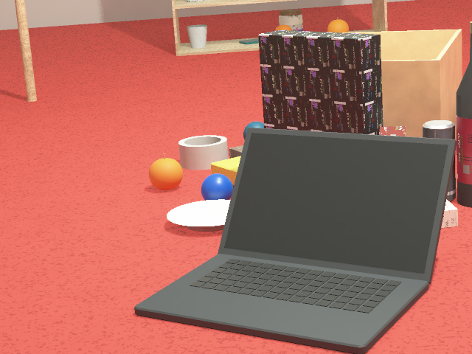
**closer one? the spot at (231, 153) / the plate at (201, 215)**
the plate at (201, 215)

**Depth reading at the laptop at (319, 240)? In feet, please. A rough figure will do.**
5 ft

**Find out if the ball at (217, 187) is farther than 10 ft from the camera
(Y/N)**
N

